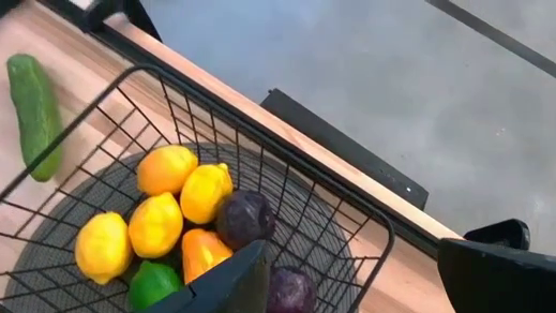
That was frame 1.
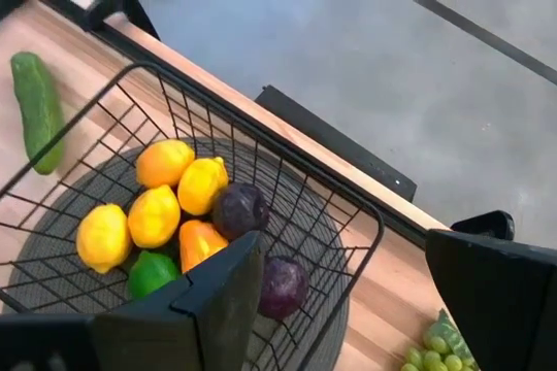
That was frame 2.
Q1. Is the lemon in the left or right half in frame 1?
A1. left

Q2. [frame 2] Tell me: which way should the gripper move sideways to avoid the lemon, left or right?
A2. right

